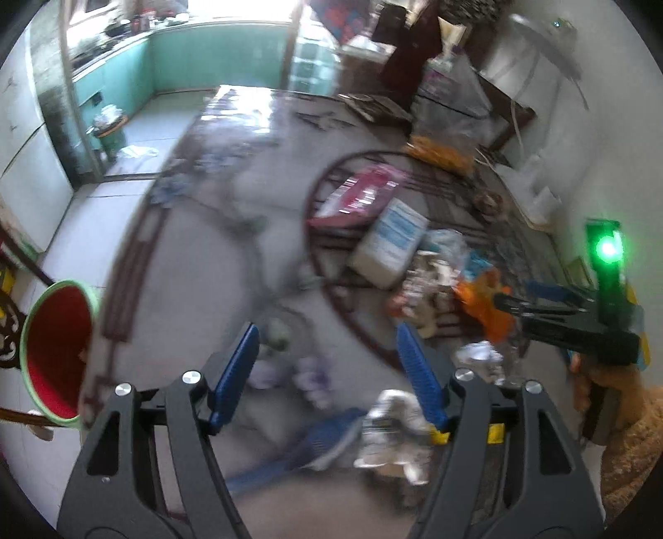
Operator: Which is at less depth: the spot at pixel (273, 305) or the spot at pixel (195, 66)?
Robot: spot at pixel (273, 305)
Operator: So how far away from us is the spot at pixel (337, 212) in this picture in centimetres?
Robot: 29.3
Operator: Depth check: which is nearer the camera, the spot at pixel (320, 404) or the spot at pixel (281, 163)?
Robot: spot at pixel (320, 404)
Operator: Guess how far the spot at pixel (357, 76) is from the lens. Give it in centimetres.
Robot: 86.2
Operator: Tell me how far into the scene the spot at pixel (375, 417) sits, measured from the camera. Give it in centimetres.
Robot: 18.9
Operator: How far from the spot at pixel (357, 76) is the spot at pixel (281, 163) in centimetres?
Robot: 81.4
